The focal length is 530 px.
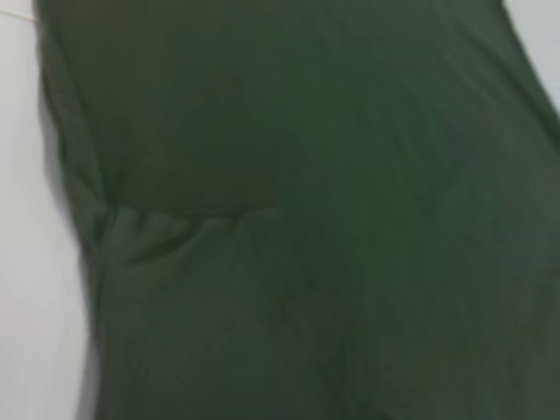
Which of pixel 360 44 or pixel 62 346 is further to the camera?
pixel 360 44

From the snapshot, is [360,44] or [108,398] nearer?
[108,398]

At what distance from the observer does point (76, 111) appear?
26.4 cm

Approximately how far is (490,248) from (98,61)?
29.0 centimetres

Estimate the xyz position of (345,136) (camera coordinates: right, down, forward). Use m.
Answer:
(0.050, -0.054, 0.371)

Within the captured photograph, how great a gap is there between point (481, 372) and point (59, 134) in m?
0.264

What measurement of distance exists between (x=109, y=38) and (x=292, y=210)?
5.56 inches

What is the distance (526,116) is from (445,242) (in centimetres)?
26.1

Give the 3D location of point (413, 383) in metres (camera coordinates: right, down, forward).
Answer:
(0.073, 0.090, 0.283)

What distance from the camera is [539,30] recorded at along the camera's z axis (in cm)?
72.4

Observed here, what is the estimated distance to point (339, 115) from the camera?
38.1 cm

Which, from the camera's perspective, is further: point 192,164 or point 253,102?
point 253,102

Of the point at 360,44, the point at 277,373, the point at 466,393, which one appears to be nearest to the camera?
the point at 277,373

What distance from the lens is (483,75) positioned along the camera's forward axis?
0.549m

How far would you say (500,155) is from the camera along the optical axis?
47.5 cm

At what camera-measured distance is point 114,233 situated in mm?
236

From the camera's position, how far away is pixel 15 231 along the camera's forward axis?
0.219 metres

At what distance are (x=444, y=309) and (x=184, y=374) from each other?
17.7cm

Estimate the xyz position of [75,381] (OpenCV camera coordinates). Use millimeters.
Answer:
(-74, 63, 201)

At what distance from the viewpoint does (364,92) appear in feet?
1.364

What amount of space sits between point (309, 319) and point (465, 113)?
0.301 m

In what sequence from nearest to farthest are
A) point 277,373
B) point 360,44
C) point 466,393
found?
point 277,373 → point 466,393 → point 360,44

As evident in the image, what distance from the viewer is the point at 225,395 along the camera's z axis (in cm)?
22.6
